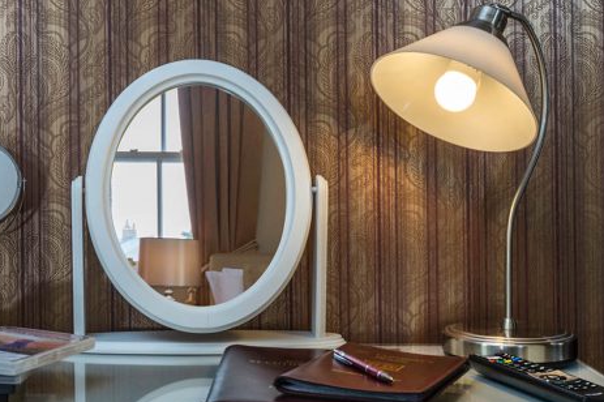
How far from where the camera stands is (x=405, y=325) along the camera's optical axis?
1.72 meters

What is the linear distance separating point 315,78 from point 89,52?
463 mm

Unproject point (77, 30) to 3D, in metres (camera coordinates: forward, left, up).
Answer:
(1.66, 0.46, 0.35)

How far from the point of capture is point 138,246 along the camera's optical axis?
154cm

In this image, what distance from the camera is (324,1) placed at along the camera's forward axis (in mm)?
1687

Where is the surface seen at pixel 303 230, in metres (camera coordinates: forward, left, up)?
(1.57, 0.00, -0.06)

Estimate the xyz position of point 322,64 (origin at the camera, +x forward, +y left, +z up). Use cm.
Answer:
(169, -4, 28)

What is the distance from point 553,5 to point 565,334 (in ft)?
2.18

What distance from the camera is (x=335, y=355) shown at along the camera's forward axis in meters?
1.28

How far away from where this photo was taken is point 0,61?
165 cm

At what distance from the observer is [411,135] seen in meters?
1.71

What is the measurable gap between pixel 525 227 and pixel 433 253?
20 cm

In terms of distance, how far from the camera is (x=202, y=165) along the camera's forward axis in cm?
157

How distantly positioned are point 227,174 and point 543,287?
0.70 metres

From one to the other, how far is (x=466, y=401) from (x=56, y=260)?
2.84 feet

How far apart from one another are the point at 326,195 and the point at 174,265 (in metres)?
0.32

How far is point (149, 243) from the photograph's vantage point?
154cm

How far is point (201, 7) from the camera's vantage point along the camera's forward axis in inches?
65.9
